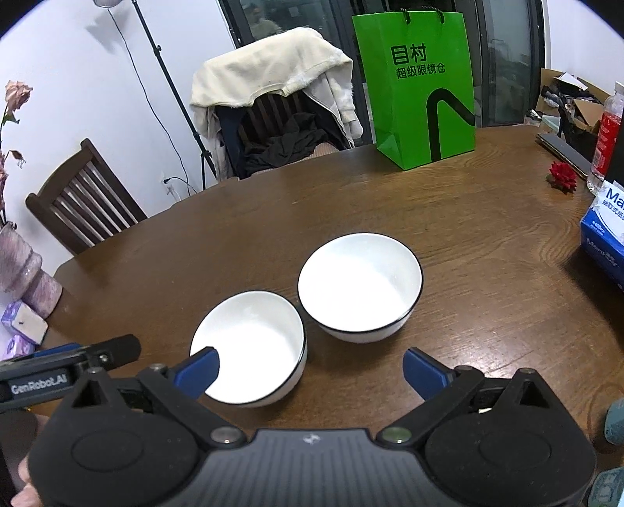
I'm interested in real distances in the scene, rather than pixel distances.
[INFO] the point at (x=259, y=413) to the point at (x=190, y=285) straight line: 8.9 inches
[INFO] range to the point at (x=451, y=271): 12.2 inches
[INFO] the point at (x=259, y=413) camera depth: 10.4 inches
[INFO] camera-to-point at (x=561, y=275) distance: 10.2 inches
[INFO] farther target (the point at (x=398, y=497), the point at (x=190, y=285)): the point at (x=190, y=285)
